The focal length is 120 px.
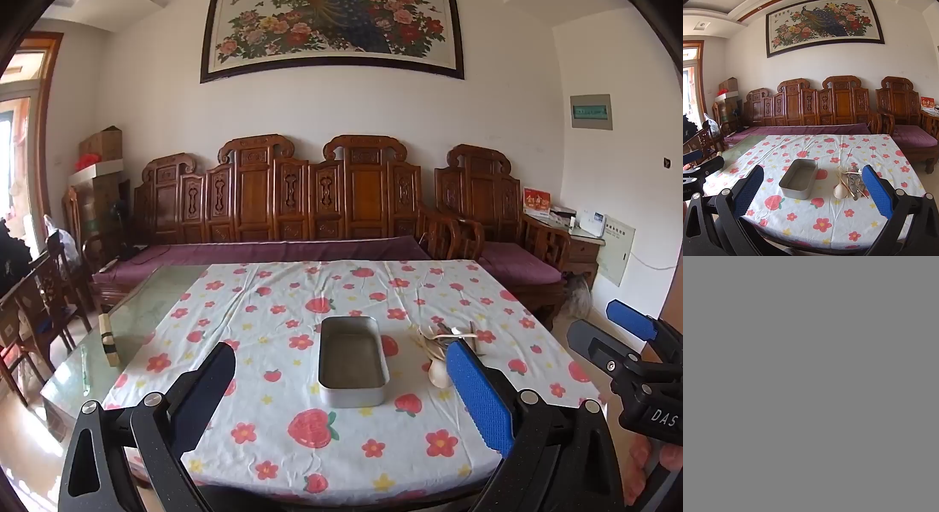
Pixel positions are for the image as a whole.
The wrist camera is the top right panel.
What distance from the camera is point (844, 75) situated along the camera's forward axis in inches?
57.42

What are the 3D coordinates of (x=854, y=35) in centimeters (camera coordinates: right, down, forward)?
(59.6, -128.8, 123.0)

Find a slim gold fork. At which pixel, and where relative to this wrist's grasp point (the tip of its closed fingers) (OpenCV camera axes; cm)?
(842,170), offset (14.8, 16.3, 42.0)

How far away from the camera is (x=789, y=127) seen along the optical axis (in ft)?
5.55

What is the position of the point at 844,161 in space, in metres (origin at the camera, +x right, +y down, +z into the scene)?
(0.180, 0.176, 0.620)

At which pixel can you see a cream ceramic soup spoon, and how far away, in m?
(840, 190), 0.401 m

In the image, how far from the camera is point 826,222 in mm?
298

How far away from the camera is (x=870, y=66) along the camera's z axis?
1340mm

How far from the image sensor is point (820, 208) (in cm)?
35.7

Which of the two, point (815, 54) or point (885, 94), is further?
point (815, 54)

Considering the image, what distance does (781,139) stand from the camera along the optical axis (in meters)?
1.00

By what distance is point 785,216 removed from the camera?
13.05 inches

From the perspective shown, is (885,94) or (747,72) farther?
(747,72)

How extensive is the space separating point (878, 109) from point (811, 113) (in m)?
0.89

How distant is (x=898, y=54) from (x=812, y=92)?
141.2cm

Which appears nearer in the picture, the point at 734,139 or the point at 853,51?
the point at 853,51

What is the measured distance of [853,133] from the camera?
1220 mm

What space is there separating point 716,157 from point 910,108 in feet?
6.14

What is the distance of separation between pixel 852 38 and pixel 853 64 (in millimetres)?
403
